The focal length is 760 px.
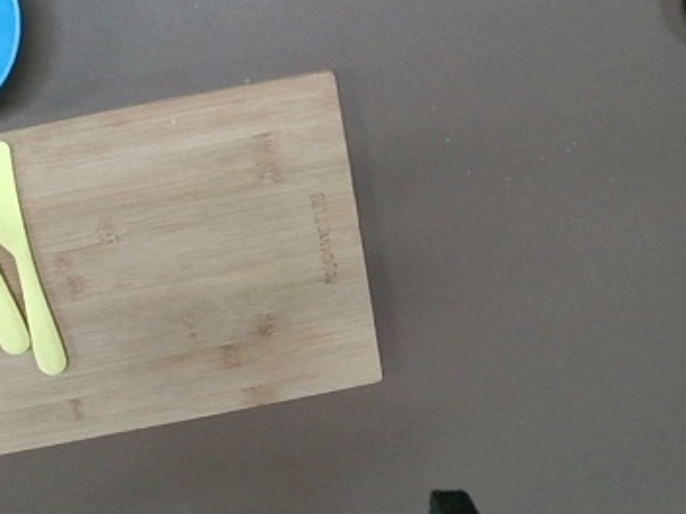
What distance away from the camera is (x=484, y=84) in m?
0.552

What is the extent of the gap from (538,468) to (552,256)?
180mm

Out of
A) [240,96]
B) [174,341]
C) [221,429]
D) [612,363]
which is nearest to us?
[240,96]

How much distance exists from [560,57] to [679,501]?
389 mm

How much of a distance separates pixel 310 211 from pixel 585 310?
235mm

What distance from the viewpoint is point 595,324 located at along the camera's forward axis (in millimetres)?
619

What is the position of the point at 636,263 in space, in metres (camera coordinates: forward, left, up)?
(0.611, -0.224, -0.004)

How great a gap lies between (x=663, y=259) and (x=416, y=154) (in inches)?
8.48

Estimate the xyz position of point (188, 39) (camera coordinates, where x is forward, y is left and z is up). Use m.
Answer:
(0.508, 0.107, 0.150)

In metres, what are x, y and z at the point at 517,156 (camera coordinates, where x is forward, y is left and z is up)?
(0.571, -0.127, 0.075)

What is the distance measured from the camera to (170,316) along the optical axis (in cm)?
54.6

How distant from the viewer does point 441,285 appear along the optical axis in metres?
0.588

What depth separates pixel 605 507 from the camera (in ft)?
2.185

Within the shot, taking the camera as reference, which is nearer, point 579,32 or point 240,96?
point 240,96

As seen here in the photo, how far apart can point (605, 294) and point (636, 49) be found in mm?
186

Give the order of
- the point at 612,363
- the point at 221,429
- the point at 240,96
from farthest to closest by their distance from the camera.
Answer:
the point at 612,363 > the point at 221,429 > the point at 240,96

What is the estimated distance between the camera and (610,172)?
58.7 cm

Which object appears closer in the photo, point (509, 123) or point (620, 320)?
point (509, 123)

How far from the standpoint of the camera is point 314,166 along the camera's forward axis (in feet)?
1.748

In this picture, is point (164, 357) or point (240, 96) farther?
point (164, 357)

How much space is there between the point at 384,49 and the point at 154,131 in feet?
0.563

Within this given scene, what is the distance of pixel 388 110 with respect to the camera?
0.545 meters

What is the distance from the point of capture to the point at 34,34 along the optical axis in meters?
0.489
